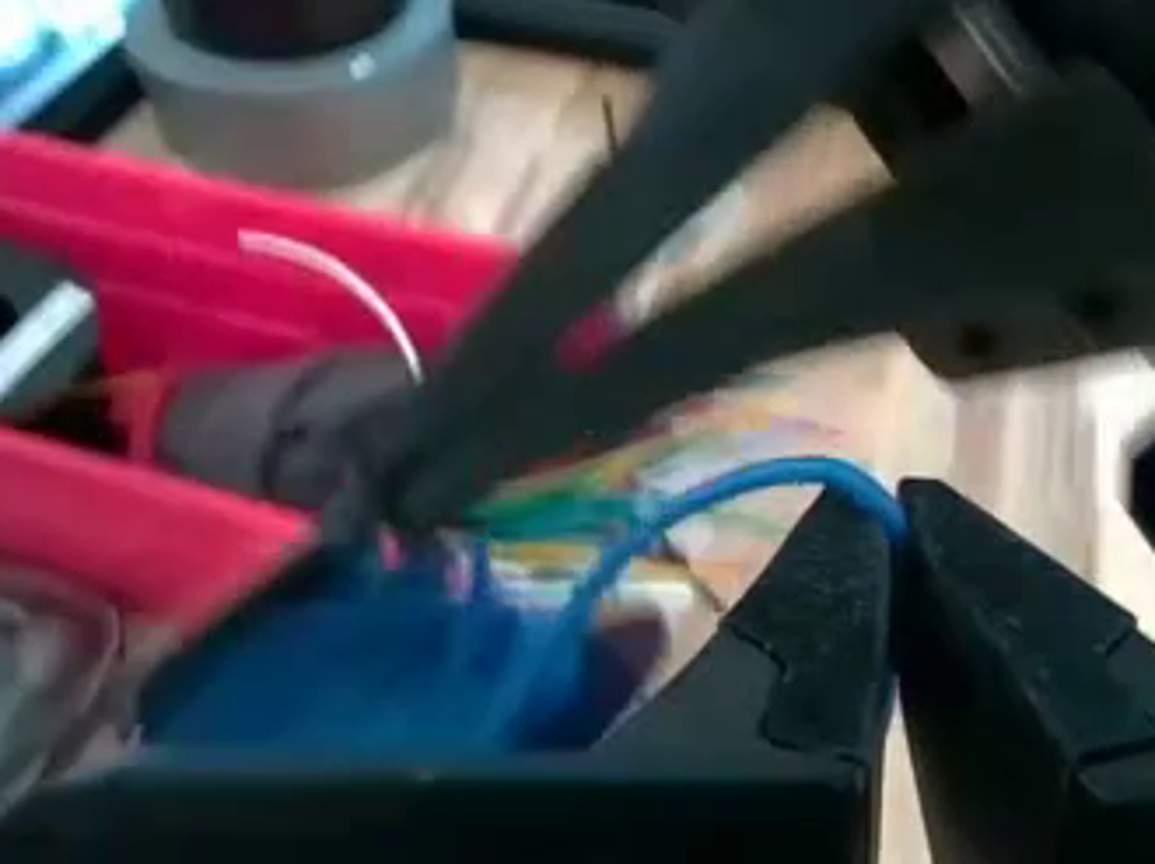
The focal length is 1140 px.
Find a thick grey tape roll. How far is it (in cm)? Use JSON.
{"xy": [302, 124], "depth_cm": 46.8}
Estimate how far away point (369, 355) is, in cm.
33.5
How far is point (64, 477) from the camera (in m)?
0.267
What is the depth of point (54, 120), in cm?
47.9
